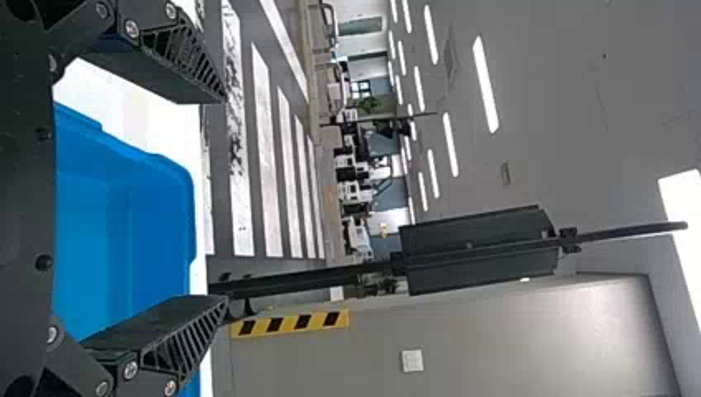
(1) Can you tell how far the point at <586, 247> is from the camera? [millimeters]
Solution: The depth is 2854 mm.
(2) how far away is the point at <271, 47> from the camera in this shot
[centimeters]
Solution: About 456.1 cm.
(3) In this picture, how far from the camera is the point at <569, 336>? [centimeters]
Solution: I'd estimate 218.5 cm.
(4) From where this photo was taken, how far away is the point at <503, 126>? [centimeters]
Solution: Roughly 429.7 cm.
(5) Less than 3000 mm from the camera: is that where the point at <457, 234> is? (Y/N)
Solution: Y
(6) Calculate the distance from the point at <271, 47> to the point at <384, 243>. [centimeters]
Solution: The distance is about 492.6 cm.
